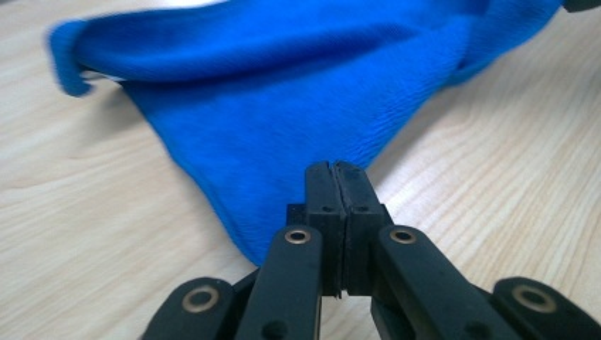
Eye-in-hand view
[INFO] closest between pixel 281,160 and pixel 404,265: Pixel 404,265.
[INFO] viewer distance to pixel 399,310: 6.7 centimeters.
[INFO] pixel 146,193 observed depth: 16.0 centimeters.
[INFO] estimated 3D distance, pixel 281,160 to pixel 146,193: 7.2 centimeters.
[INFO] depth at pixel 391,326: 6.7 centimeters.
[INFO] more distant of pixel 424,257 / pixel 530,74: Pixel 530,74.
